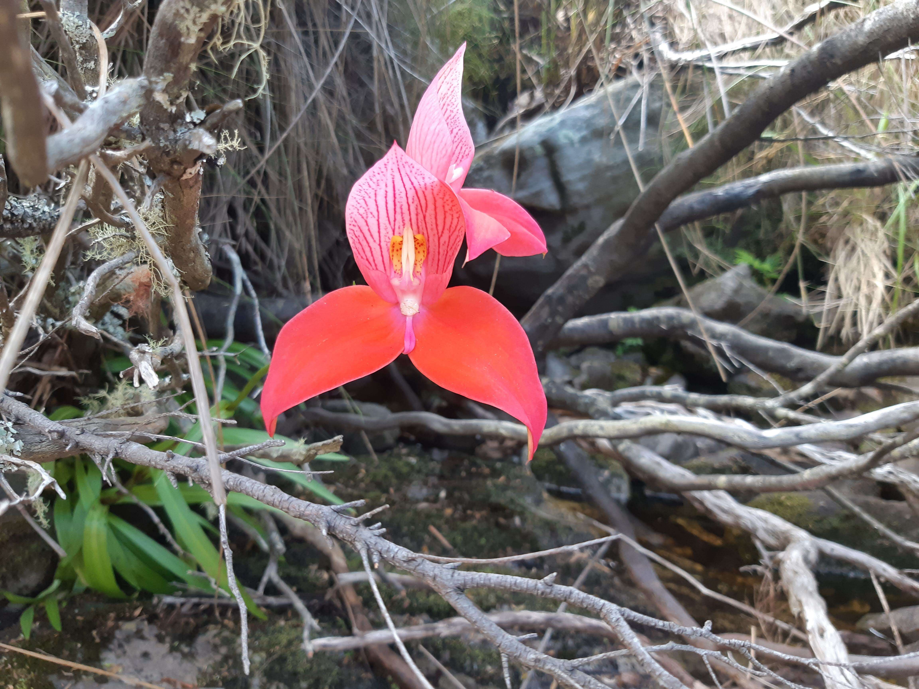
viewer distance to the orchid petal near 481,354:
18.5 centimeters
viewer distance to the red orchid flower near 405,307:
18.8 centimeters
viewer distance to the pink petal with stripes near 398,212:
18.9 centimeters
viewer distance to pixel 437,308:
19.3 centimeters
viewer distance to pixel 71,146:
11.7 centimeters
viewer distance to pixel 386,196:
18.6 centimeters
